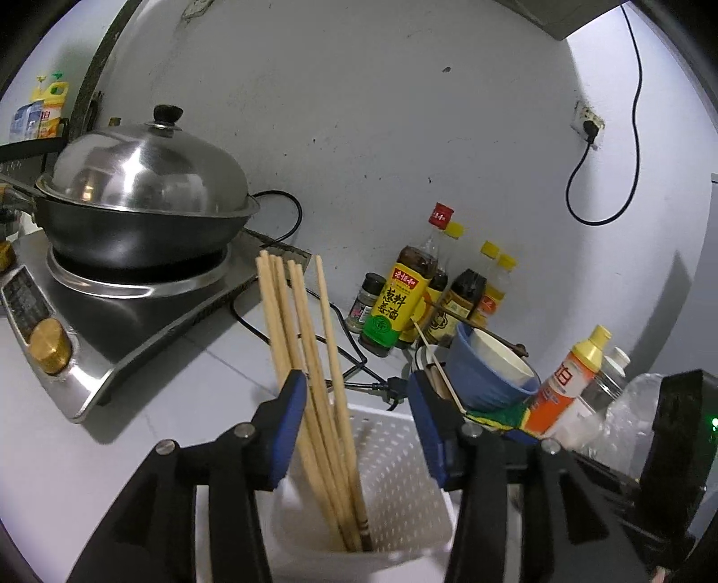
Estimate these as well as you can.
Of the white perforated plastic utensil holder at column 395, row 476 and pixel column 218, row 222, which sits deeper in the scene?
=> Between the white perforated plastic utensil holder at column 395, row 476 and pixel column 218, row 222, the one lying at greater depth is pixel column 218, row 222.
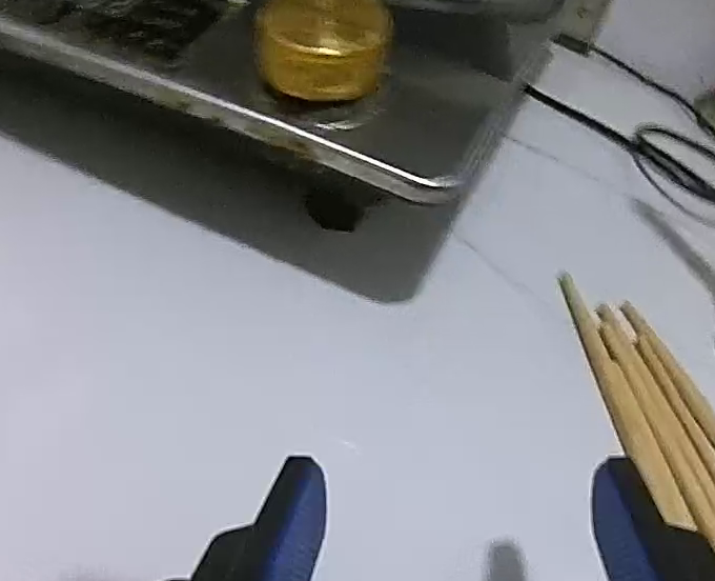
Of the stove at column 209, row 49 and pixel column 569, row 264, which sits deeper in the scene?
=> Between the stove at column 209, row 49 and pixel column 569, row 264, the one lying at greater depth is pixel column 569, row 264.
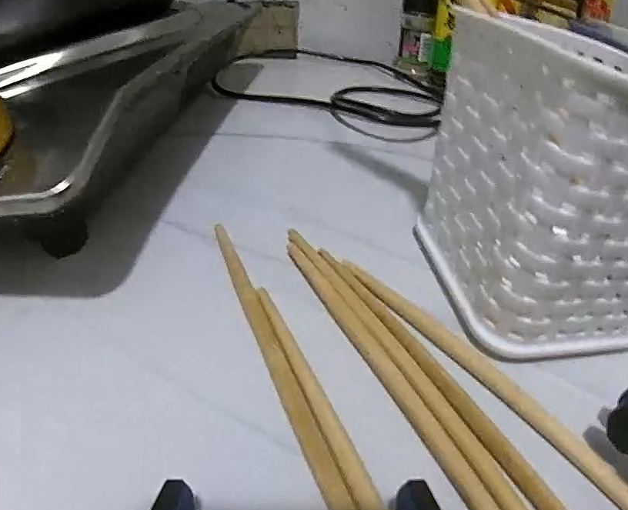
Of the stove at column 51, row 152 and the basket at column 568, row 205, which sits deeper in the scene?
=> Between the stove at column 51, row 152 and the basket at column 568, row 205, the one lying at greater depth is the stove.
